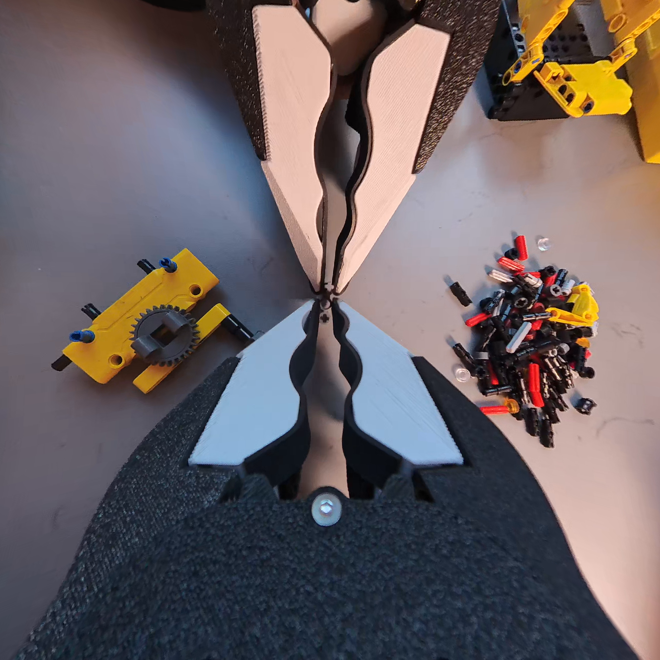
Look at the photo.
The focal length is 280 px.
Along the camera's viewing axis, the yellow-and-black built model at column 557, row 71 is 16.2 cm out.
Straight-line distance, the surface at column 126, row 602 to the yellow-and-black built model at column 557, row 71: 27.9 cm.
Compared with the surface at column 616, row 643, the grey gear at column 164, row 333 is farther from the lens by 9.2 cm.
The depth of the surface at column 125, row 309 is 13.2 cm.
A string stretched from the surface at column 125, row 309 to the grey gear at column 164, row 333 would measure 2.2 cm.
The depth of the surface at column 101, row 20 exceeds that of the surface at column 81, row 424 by 3.2 cm.
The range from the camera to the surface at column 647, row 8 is 15.6 cm.
